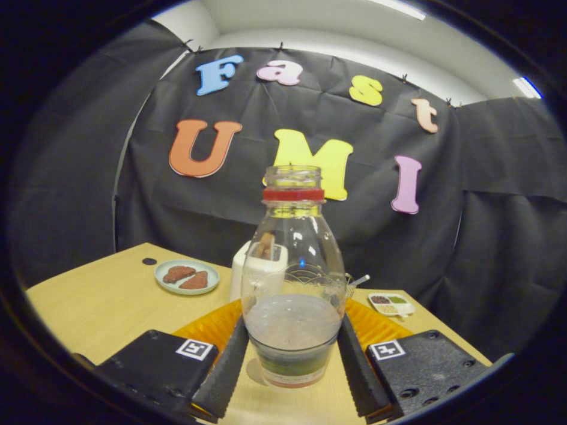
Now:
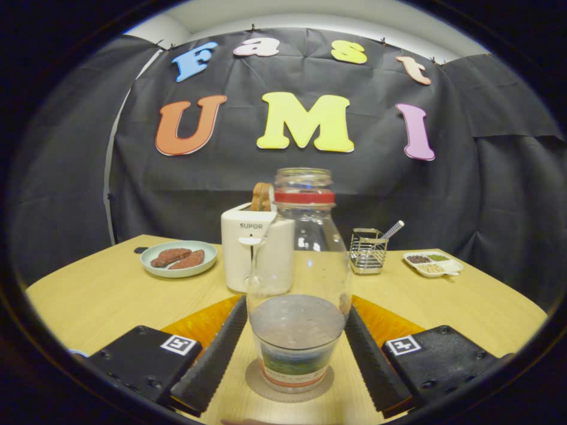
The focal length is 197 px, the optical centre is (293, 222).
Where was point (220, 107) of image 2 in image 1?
[235, 135]
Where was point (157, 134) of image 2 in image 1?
[171, 149]
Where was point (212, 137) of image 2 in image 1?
[223, 166]
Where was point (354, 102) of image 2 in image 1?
[357, 149]
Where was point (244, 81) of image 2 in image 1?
[261, 111]
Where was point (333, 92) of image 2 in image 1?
[340, 137]
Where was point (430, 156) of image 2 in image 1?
[414, 210]
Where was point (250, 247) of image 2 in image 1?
[253, 288]
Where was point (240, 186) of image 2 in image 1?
[243, 217]
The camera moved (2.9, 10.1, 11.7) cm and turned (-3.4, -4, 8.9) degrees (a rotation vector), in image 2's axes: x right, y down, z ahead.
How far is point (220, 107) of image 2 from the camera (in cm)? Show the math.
In image 1: (235, 135)
Lens distortion: too large to triangulate
Depth ~ 61.3 cm
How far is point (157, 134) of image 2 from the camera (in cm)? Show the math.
In image 1: (171, 149)
Lens distortion: too large to triangulate
Depth ~ 62.3 cm
